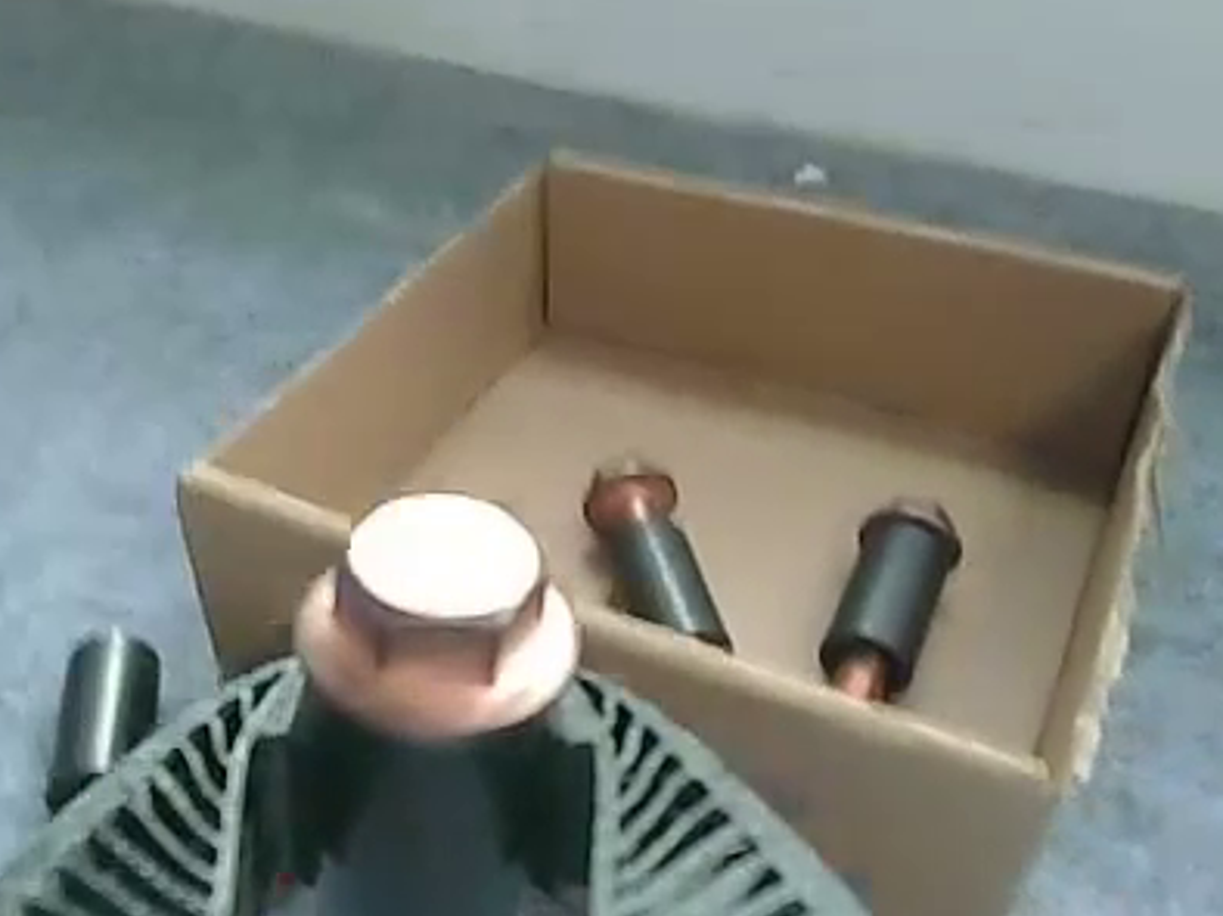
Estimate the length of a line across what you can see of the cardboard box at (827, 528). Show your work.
Physical size ≈ 16.0 cm
Edge pixels: (361, 329), (1120, 654)
Size in pixels = √((1120 − 361)² + (654 − 329)²) = 826 px
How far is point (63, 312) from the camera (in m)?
0.396
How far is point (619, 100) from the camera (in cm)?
50.7
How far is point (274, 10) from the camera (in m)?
0.572
